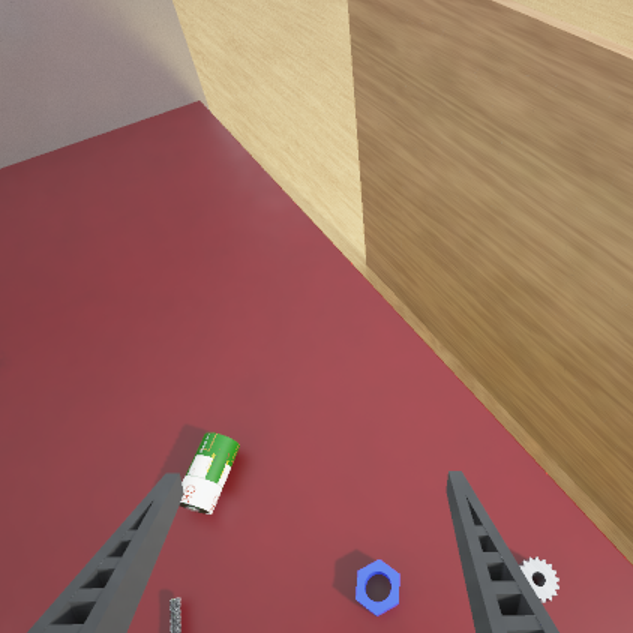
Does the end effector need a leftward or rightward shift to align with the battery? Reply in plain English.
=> Left for the battery.
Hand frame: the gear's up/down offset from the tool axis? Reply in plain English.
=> The gear is 236 millimetres down.
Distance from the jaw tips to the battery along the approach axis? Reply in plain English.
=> 205 millimetres.
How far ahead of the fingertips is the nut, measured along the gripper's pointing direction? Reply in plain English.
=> Looks like 136 millimetres.
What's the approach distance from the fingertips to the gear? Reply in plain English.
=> Around 131 millimetres forward.
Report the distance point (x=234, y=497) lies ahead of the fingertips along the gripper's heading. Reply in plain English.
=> It's 208 millimetres.
